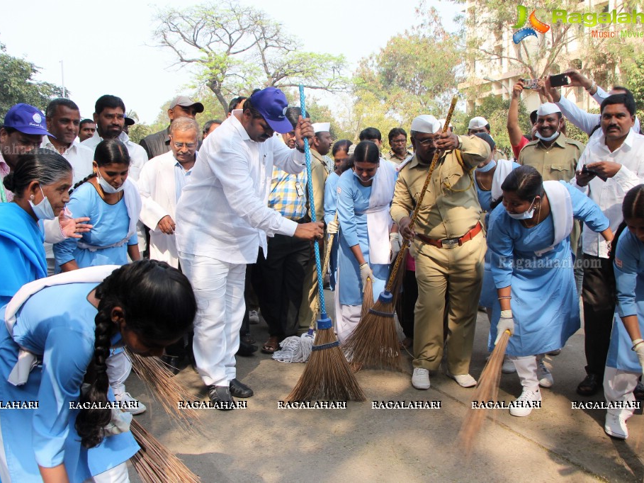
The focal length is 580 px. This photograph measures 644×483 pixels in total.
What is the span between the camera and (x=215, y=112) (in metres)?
32.2

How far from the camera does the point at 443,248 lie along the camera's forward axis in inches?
162

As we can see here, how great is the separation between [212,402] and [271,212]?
1.35 m

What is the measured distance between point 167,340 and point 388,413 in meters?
2.36

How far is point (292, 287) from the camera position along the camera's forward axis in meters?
5.23

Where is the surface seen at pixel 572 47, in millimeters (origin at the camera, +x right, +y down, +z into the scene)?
(11255, -8729, 26210)

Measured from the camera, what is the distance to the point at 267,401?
3.98m

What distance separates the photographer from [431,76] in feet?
124

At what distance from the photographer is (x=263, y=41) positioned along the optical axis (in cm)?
3028

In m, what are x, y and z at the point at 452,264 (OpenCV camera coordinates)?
(0.92, 0.16, 4.11)

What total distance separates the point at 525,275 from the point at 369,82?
41093 mm

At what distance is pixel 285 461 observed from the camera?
10.4 ft

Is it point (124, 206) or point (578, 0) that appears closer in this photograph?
point (124, 206)

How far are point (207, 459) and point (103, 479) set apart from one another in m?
1.25

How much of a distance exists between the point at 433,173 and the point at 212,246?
166cm

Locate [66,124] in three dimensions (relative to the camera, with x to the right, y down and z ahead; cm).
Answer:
(-192, -88, 436)

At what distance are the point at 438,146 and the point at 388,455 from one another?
1.96 m

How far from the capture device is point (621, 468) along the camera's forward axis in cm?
304

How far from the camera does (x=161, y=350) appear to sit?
1.85 m

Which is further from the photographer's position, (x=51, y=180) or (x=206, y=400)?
(x=206, y=400)

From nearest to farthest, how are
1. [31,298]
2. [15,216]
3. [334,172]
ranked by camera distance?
1. [31,298]
2. [15,216]
3. [334,172]

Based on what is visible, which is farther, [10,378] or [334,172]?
[334,172]

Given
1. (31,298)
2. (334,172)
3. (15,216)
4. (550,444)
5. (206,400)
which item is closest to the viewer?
(31,298)
